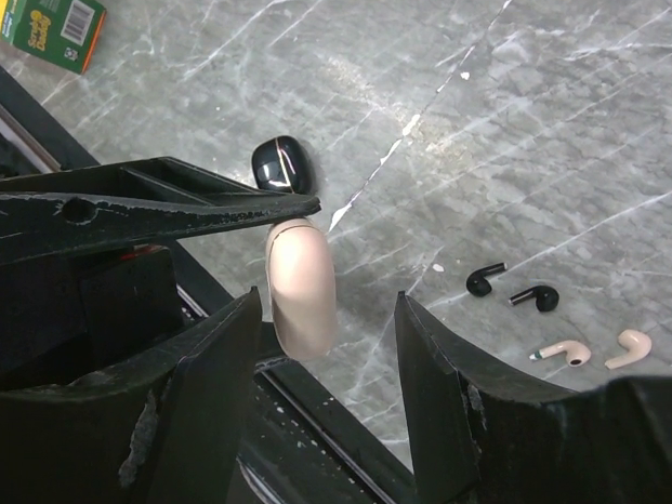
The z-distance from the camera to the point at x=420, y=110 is 0.32 m.
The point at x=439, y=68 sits 0.31 m from the camera.
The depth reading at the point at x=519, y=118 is 0.30 m.
